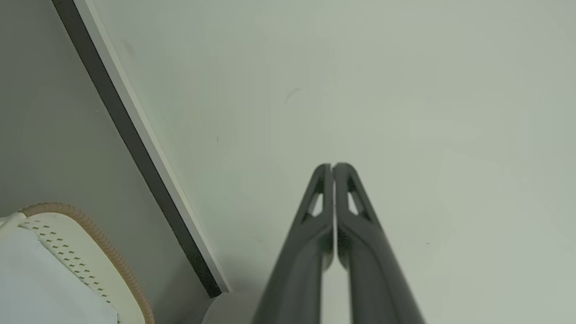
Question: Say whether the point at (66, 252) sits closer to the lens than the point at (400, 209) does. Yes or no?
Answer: yes

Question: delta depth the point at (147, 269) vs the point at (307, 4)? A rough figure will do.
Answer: about 24 centimetres

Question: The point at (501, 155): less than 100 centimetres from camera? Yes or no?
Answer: yes

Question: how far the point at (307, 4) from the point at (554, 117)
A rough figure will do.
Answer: about 49 centimetres

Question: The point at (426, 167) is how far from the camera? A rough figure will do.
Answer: about 62 centimetres

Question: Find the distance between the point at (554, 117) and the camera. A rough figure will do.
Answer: about 52 centimetres

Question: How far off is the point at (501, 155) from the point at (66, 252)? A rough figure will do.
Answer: about 74 centimetres

